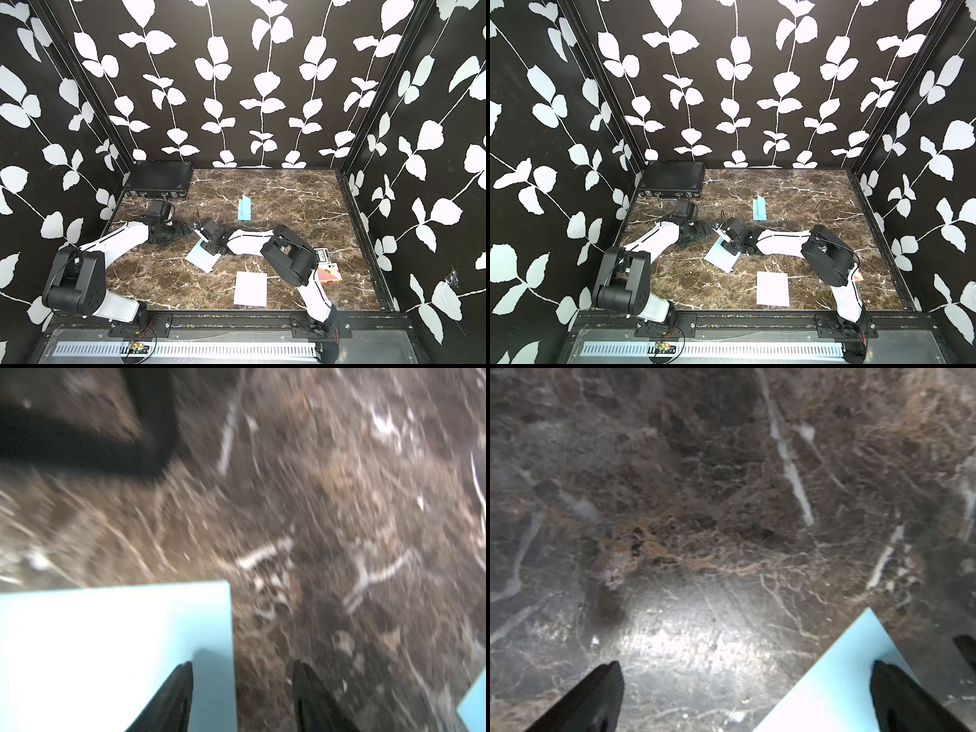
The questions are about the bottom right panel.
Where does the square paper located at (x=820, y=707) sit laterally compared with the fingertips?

Roughly 0.042 m right for the square paper located at (x=820, y=707).

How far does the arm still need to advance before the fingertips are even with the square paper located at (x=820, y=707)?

Estimated 0.032 m.

